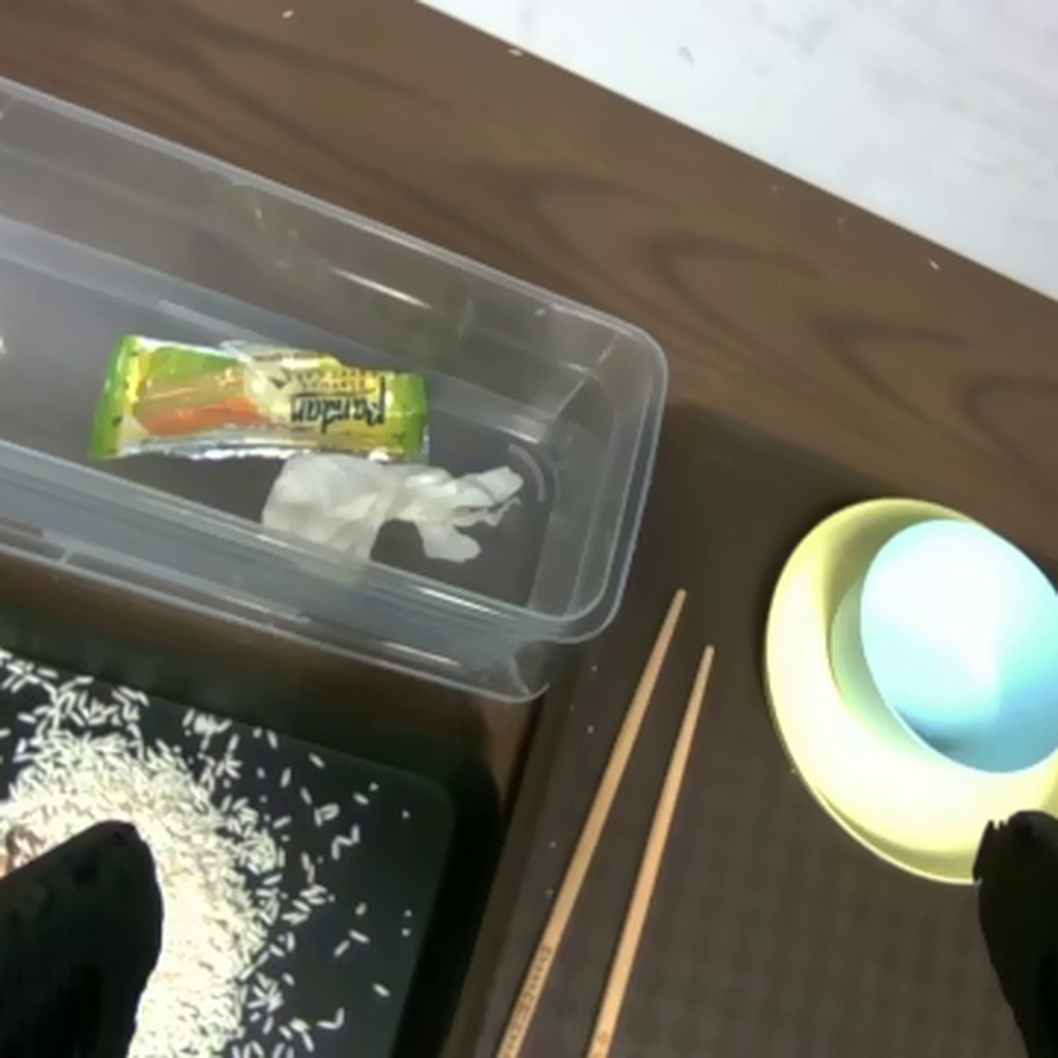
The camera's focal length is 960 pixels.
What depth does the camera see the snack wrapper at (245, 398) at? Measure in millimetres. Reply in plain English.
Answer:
That's 409mm.
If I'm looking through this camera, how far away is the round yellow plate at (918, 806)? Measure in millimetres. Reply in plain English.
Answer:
About 449mm.
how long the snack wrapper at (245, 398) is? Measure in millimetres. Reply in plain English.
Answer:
Somewhere around 131mm.
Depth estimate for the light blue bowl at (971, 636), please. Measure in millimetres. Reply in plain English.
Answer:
477mm from the camera.
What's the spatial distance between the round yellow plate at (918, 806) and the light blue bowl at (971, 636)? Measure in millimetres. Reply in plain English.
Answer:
My estimate is 90mm.
